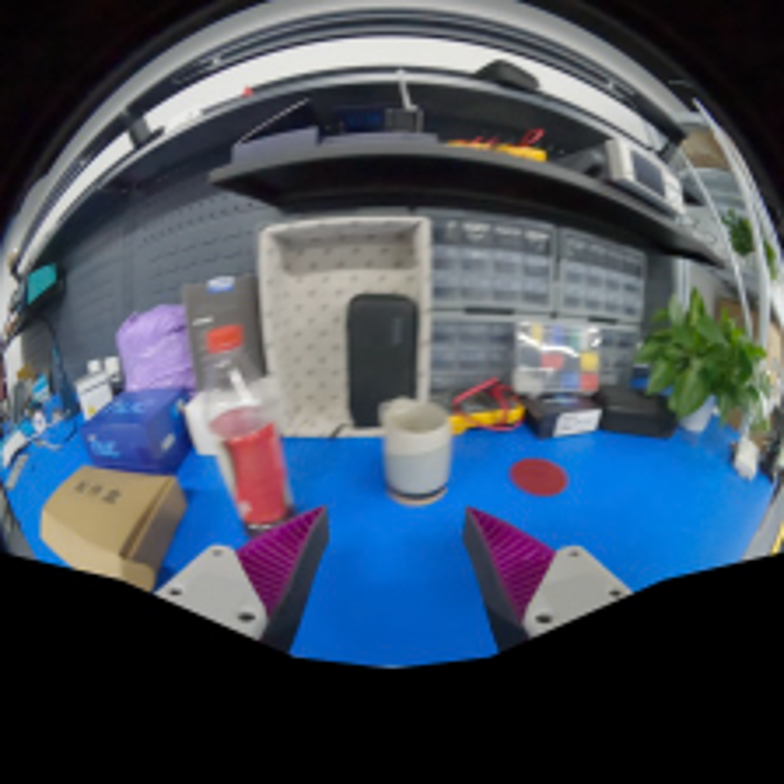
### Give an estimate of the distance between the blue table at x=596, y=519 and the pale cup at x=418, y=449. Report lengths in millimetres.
259

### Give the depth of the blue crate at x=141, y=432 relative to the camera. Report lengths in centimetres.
34.1

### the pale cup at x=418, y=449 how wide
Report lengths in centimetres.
7.4

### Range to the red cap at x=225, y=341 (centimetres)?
23.9

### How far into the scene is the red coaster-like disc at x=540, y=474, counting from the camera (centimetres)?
40.5

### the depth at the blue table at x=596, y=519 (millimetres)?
303

